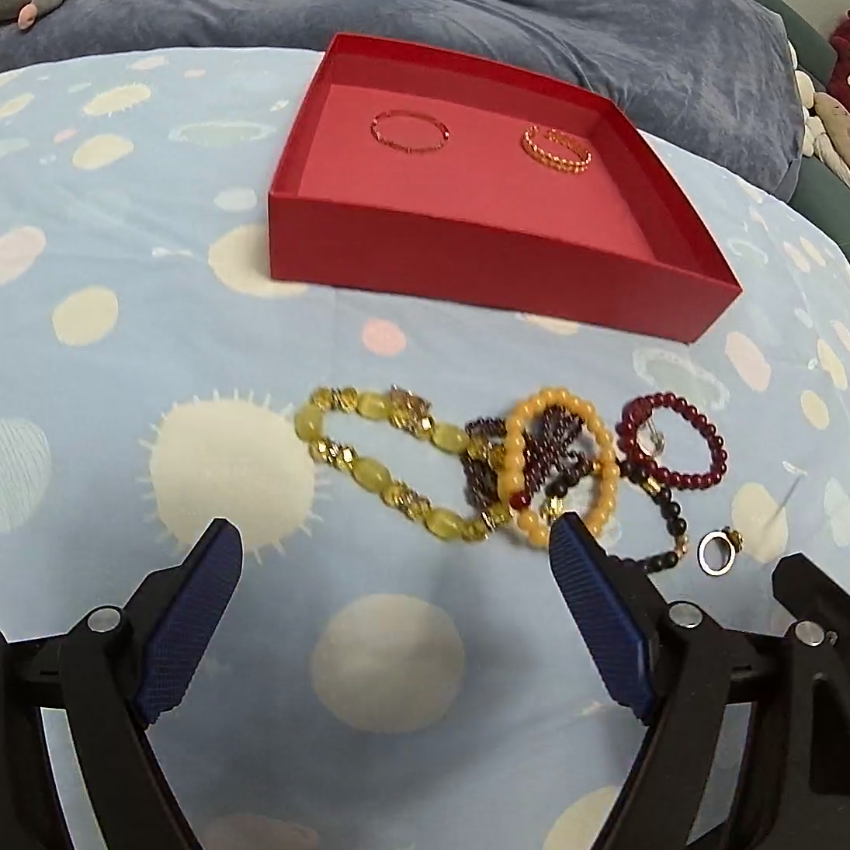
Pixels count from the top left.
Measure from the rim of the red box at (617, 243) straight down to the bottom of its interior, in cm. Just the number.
5
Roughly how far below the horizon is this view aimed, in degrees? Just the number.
60
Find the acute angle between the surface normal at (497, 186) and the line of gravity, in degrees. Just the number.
0
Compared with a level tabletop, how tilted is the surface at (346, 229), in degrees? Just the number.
89
